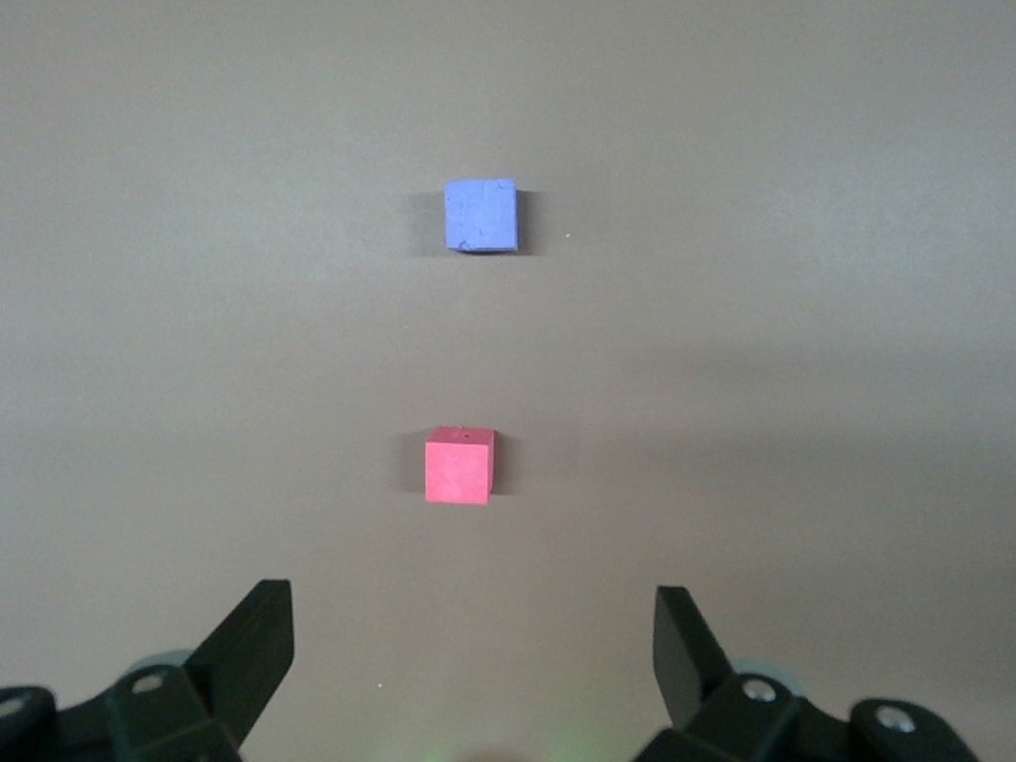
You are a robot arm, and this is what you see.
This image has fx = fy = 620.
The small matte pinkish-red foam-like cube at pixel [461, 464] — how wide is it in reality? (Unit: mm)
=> approx. 66 mm
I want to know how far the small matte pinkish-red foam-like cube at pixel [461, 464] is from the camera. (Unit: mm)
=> approx. 581 mm
